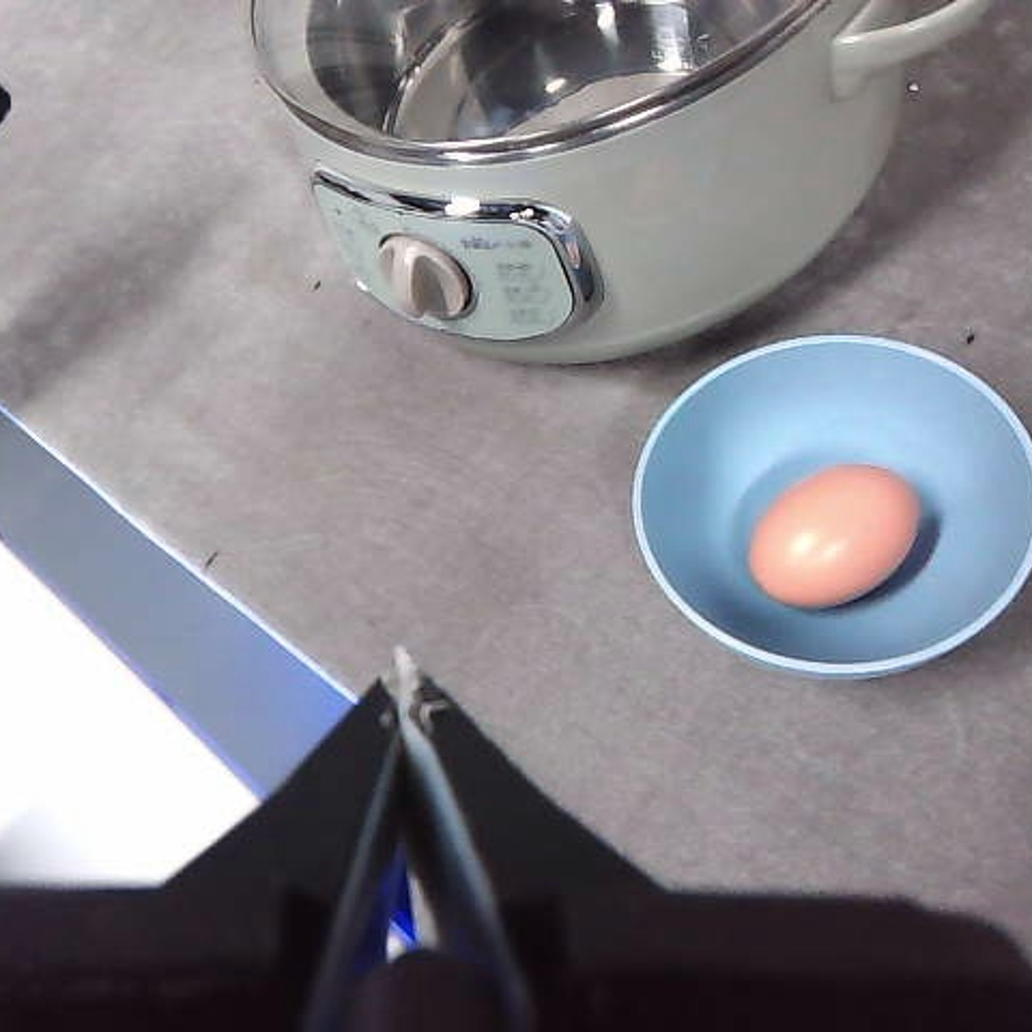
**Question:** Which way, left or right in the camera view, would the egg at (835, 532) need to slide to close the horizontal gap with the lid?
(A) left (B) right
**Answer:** A

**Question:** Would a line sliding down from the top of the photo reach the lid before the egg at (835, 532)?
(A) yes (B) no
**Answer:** A

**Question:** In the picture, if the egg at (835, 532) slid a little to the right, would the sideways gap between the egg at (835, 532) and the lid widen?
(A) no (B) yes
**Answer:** B

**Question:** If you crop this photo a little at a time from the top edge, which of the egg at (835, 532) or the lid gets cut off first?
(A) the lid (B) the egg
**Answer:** A

